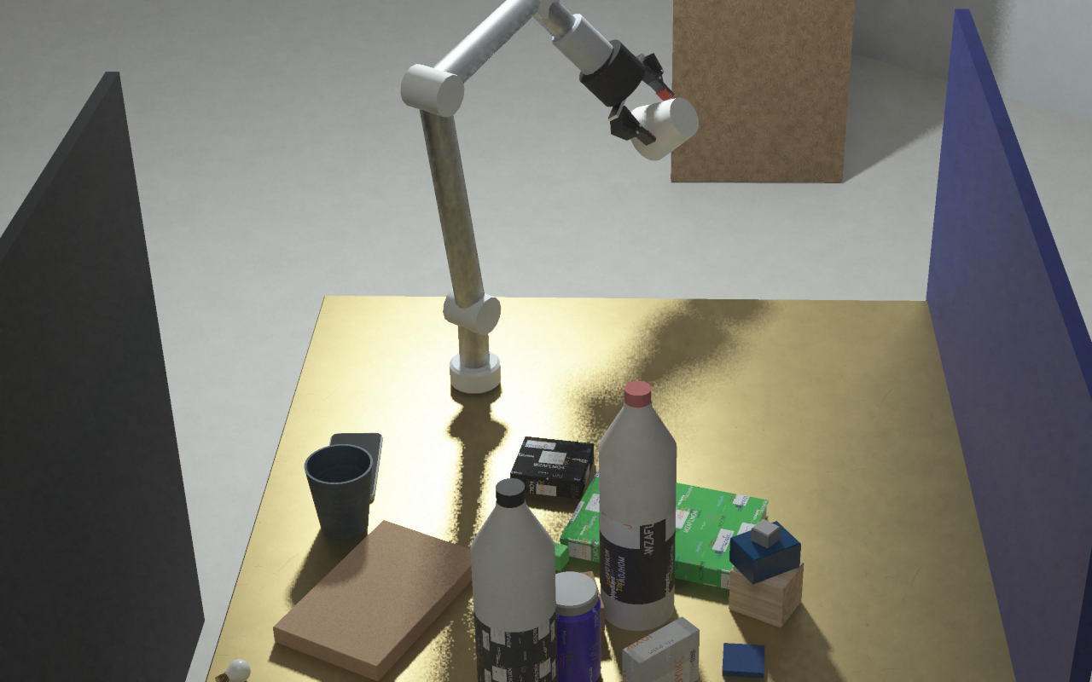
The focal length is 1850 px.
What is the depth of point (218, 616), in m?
3.231
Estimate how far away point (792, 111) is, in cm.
447.8
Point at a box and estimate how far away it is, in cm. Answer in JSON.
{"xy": [554, 466], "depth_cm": 240.4}
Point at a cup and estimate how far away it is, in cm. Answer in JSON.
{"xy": [340, 489], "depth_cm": 227.0}
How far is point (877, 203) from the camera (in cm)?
448.2
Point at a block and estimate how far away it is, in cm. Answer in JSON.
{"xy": [765, 534], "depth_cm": 213.2}
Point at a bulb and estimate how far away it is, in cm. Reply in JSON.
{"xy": [235, 672], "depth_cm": 209.3}
